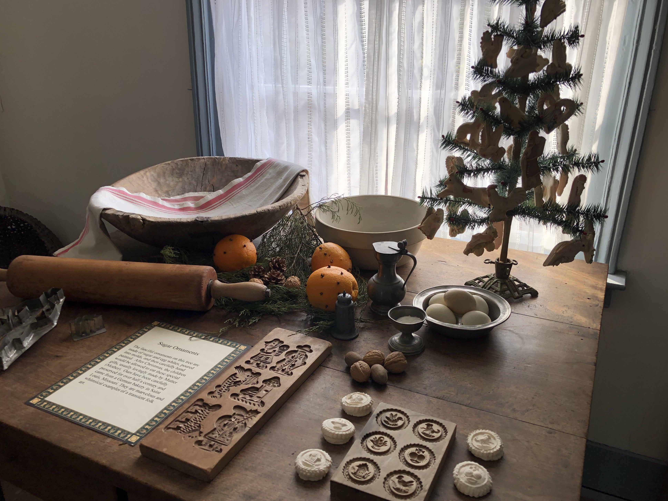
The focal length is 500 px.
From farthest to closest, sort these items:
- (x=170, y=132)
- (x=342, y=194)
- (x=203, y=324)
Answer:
1. (x=170, y=132)
2. (x=342, y=194)
3. (x=203, y=324)

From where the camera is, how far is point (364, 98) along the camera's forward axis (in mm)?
1553

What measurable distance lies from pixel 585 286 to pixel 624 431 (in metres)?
0.69

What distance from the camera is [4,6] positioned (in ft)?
6.82

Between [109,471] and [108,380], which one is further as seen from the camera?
[108,380]

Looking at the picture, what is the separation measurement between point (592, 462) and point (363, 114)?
133 centimetres

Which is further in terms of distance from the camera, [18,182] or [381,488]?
[18,182]

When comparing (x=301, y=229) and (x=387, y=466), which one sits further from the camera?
(x=301, y=229)

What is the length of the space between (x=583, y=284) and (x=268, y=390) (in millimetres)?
794

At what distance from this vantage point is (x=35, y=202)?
2414 millimetres

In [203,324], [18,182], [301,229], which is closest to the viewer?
[203,324]

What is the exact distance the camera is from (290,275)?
1.14 metres

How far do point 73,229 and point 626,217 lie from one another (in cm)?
228

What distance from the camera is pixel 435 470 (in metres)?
0.58

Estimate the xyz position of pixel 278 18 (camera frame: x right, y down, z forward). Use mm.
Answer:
(-174, -731, 1566)

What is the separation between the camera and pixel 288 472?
0.62m

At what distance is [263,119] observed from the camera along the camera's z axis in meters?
1.71

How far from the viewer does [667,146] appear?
1.25 m

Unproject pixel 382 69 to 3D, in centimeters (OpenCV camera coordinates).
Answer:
(14, -54, 148)

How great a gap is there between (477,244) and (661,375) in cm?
83

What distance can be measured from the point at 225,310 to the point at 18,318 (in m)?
0.38

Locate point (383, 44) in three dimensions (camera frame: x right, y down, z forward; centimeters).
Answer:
(14, -60, 144)

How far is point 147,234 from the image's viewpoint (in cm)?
107
